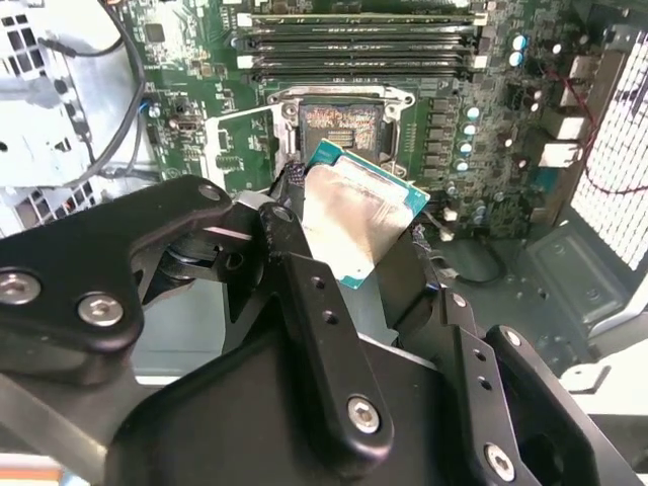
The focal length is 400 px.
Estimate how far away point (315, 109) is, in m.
0.281
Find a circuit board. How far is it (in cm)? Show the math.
Position in the image: (432, 90)
Opposite edges: (147, 118), (540, 118)
Span in pixels = 540 - 147 = 393 px
Actual span: about 28.3 cm
Depth = focal length * actual span / span in pixels = 400 * 28.3 / 393 = 28.8 cm
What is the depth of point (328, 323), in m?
0.080
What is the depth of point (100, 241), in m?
0.072
